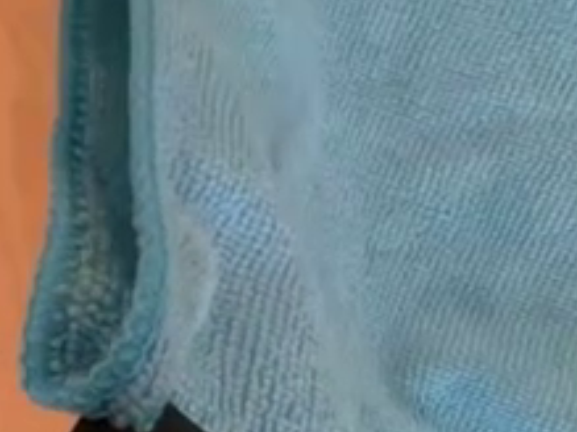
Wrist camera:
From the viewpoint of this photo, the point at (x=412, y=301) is 211 millimeters away.
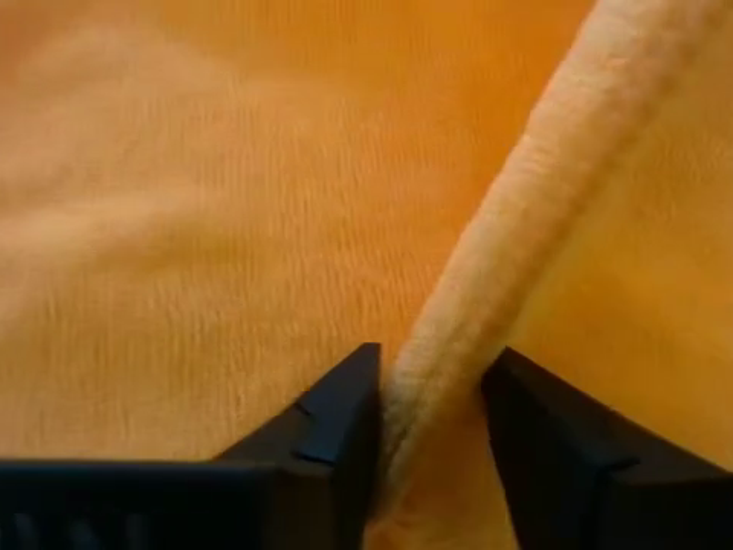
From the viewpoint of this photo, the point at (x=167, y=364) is 112 millimeters away.
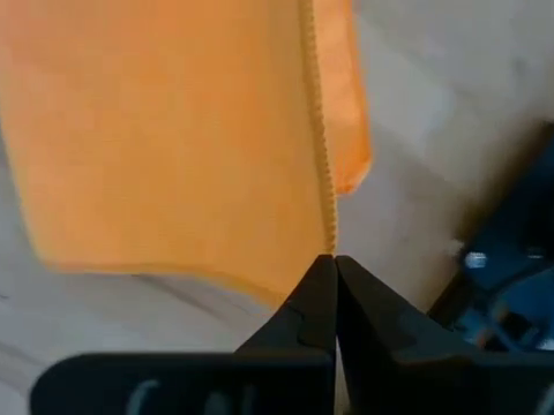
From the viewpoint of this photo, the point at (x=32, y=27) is 197 millimeters away.
